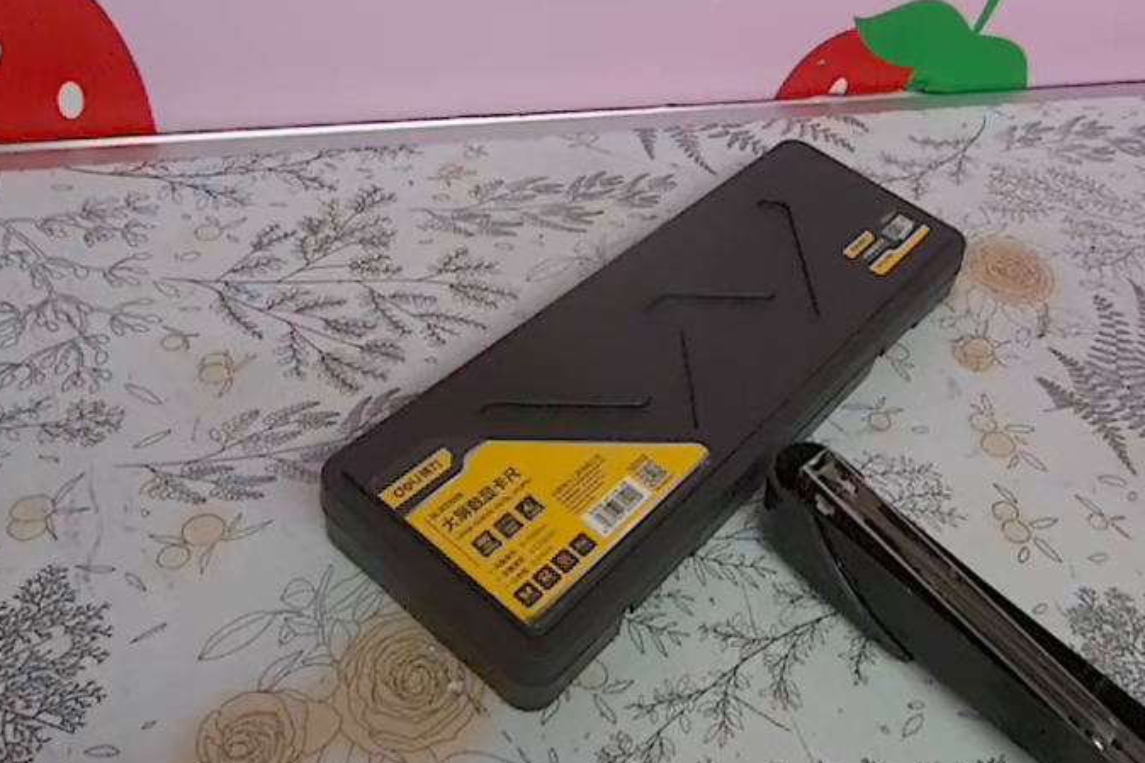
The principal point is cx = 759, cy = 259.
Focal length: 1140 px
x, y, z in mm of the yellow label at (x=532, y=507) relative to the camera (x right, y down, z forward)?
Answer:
-53, 50, 324
